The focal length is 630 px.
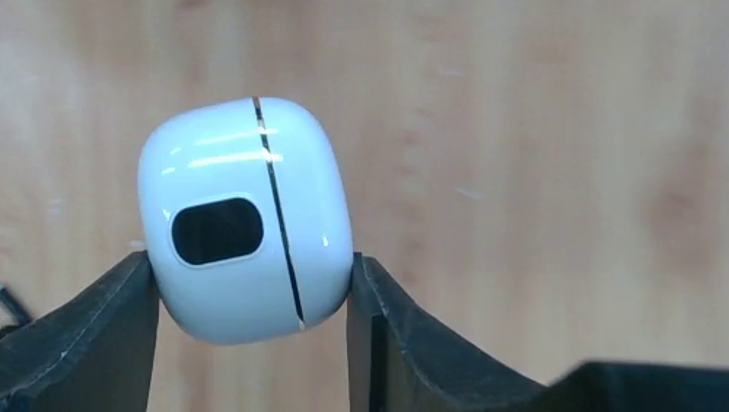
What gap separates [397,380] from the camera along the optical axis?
0.077m

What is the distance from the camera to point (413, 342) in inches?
3.63

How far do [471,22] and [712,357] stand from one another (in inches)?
10.02

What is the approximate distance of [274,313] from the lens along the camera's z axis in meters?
0.130

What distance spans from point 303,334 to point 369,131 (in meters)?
0.108

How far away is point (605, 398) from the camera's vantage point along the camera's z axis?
0.036 metres

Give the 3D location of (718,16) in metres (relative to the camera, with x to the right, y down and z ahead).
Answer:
(0.214, -0.117, 0.419)

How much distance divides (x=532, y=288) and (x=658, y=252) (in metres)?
0.089

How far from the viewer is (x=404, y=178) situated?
1.093ft

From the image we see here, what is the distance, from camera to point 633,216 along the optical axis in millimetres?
393

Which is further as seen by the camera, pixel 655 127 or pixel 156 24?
pixel 655 127

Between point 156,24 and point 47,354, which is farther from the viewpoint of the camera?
point 156,24

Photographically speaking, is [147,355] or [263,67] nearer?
[147,355]

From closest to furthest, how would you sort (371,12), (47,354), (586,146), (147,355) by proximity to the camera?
1. (47,354)
2. (147,355)
3. (371,12)
4. (586,146)

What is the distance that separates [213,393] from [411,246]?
125 mm

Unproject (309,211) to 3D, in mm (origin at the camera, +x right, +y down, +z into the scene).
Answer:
(-12, 1, 128)

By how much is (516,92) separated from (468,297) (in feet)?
0.381

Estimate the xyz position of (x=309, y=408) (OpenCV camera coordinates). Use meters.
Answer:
(-0.028, 0.101, 0.313)

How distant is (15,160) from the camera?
256 millimetres

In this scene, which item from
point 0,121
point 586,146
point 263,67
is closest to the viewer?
point 0,121

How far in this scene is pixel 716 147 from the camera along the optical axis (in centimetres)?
41.8

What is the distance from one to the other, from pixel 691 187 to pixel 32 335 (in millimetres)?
406

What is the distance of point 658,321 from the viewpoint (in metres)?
0.401
